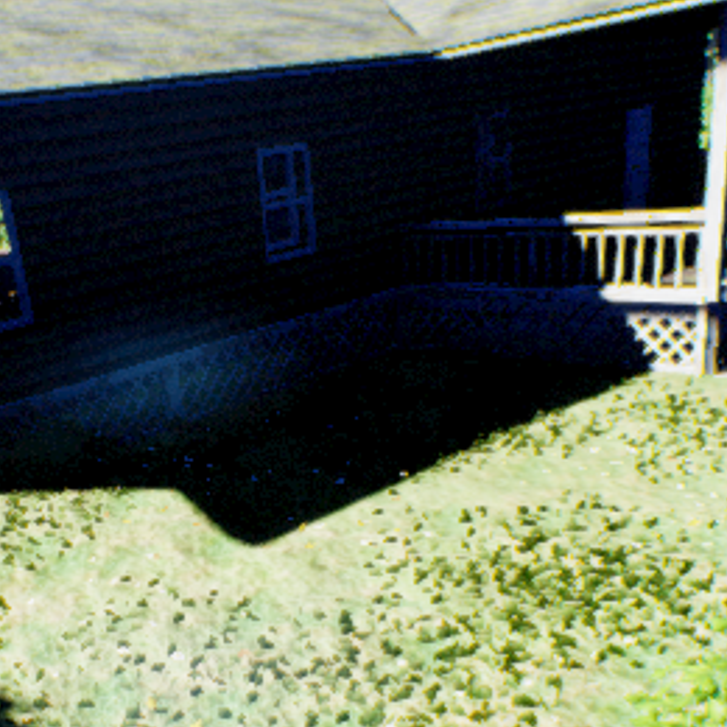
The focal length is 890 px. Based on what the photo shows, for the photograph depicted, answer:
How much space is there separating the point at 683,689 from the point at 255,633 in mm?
2996

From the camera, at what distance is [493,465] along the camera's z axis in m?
10.2

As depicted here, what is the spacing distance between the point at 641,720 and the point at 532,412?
9.36m

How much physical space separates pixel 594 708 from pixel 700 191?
21.3 m

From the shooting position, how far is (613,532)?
8.38m

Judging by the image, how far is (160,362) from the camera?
1224cm

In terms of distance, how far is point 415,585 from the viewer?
7.62 metres

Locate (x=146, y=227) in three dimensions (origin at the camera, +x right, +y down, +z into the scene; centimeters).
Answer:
(-293, -177, 1203)

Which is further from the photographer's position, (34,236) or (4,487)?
(34,236)

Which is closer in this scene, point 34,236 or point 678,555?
point 678,555

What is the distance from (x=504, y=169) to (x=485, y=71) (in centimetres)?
175

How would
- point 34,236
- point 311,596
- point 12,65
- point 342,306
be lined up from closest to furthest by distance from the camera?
point 311,596 → point 12,65 → point 34,236 → point 342,306

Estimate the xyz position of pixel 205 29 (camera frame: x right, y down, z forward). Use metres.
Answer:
(-2.37, -4.68, 13.53)

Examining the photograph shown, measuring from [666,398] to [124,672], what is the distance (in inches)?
320

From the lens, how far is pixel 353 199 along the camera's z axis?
1495 cm

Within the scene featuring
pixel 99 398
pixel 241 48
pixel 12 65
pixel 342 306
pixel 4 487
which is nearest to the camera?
pixel 4 487

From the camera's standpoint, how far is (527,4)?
14032 millimetres

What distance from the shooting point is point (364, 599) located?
7.41m

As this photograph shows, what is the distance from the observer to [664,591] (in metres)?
7.26

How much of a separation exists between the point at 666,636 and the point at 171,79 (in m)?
7.81

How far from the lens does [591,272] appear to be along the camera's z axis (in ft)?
51.6

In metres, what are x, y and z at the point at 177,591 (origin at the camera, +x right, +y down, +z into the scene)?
(-1.63, 2.00, 7.53)

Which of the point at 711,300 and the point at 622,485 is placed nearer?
the point at 622,485
